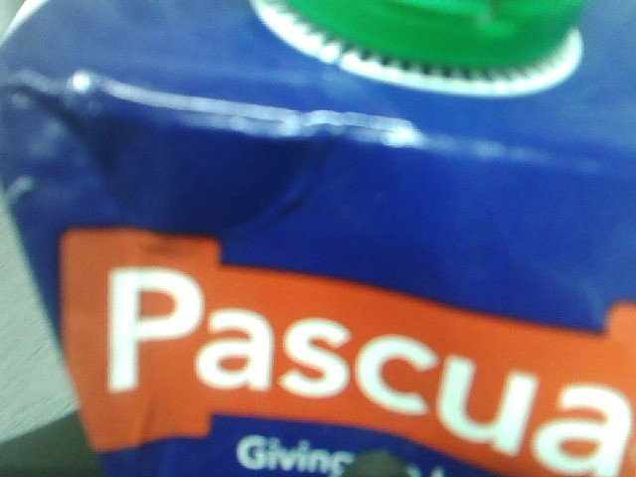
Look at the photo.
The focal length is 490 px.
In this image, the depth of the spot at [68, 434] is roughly 7.1 centimeters.
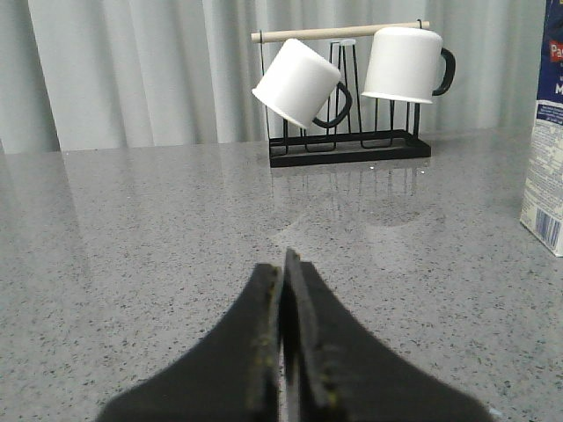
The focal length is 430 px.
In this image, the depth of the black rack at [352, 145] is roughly 70.6 centimeters.
